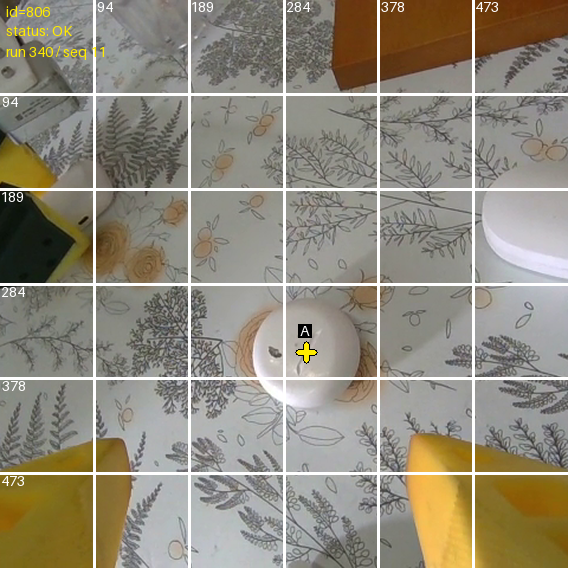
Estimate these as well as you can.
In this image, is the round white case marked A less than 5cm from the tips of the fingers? No
